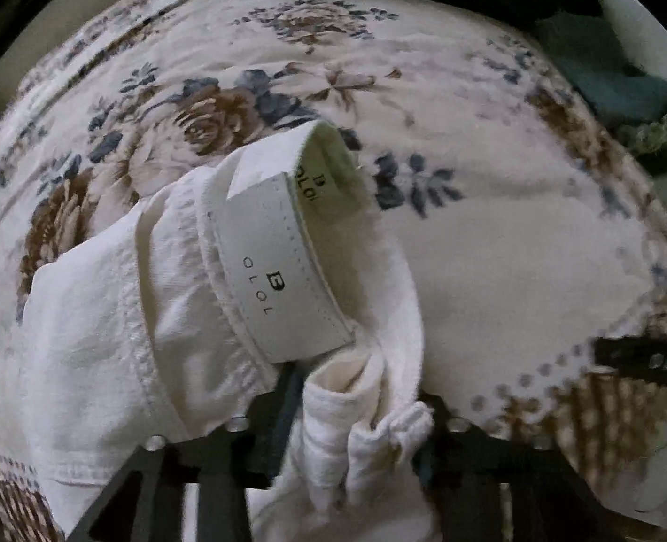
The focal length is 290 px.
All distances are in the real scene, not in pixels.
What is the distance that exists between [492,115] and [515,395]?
25.1cm

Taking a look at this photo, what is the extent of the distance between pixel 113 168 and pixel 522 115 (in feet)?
1.35

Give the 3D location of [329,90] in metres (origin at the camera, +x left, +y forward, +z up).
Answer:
(0.005, 0.228, 0.166)

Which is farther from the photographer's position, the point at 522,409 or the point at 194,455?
the point at 522,409

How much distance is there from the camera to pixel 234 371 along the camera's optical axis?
0.12 metres

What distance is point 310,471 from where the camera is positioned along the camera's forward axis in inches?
3.54

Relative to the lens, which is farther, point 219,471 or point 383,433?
point 383,433

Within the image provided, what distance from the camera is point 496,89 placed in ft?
0.80

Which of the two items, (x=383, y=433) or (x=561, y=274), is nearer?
(x=383, y=433)

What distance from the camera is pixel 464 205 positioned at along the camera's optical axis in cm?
18.6

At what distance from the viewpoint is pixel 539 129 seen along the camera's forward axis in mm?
224

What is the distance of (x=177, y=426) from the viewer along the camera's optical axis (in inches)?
4.25

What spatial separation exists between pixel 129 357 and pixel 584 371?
26.6 centimetres

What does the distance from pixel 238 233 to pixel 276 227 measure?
0.02m

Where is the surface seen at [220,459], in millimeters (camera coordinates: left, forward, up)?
(31, 60, -49)

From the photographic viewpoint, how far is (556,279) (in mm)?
155

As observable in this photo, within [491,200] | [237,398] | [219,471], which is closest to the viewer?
[219,471]

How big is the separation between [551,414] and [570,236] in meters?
0.14

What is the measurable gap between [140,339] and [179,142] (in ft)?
0.60

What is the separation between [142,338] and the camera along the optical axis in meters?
0.11

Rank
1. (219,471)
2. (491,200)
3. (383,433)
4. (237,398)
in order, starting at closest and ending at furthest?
(219,471) < (383,433) < (237,398) < (491,200)

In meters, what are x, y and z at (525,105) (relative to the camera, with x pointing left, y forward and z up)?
(-0.218, 0.239, 0.199)

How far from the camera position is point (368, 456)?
0.260 ft
